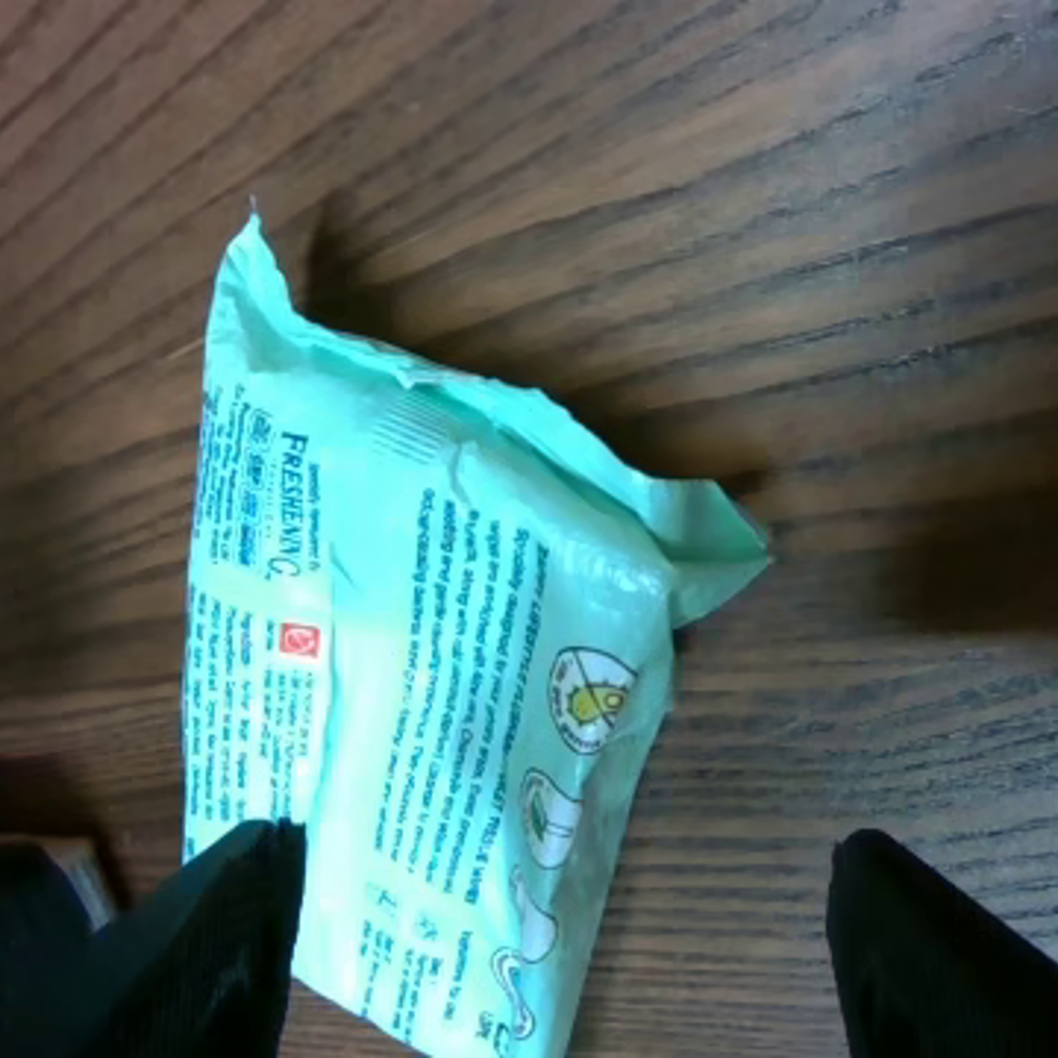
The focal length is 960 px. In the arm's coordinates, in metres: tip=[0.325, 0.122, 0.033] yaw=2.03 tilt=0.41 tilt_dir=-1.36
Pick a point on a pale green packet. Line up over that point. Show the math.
Pale green packet: pixel (451, 574)
Where the gripper would land: (649, 751)
Error right in the image: about -0.021 m
Error up in the image: about 0.023 m
Image right, in the arm's axes = (cos(yaw), sin(yaw)) = (cos(2.03), sin(2.03)) = (-0.443, 0.896)
Image up, in the arm's axes = (-sin(yaw), cos(yaw)) = (-0.896, -0.443)
Move = error right * image right + error up * image up = -0.021 * (-0.443, 0.896) + 0.023 * (-0.896, -0.443) = (-0.011, -0.029) m
New position = tip + move = (0.325, 0.122) + (-0.011, -0.029) = (0.314, 0.093) m
Distance to move = sqrt((-0.011)^2 + (-0.029)^2) = 0.031 m
Lined up already (within 0.02 m)? 0.031 >= 0.02, so no
